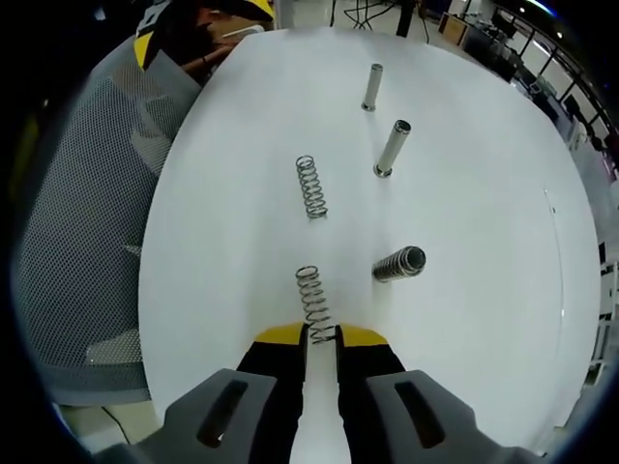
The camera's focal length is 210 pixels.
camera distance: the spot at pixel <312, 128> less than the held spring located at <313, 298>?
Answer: no
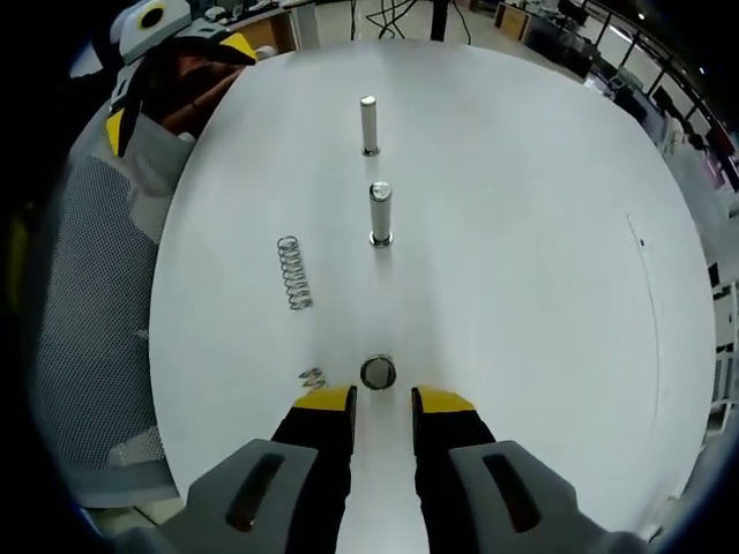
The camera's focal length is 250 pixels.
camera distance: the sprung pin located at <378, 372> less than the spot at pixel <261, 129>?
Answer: yes
